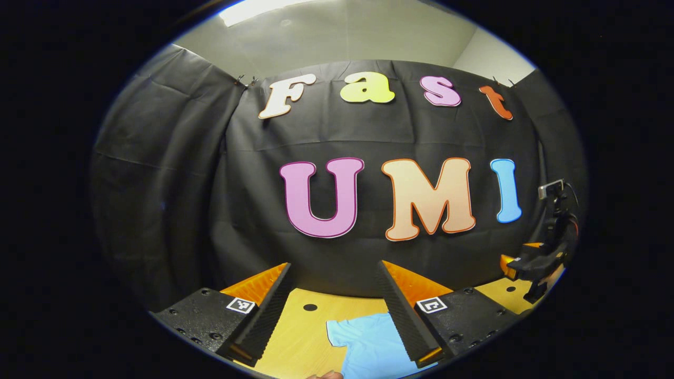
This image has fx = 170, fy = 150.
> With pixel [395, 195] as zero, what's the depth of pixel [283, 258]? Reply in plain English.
by 91 mm
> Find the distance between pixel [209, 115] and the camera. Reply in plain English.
583 mm, roughly.
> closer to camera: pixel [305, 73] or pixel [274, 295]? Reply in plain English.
Pixel [274, 295], I think.
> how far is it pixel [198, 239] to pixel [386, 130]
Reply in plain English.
952 mm
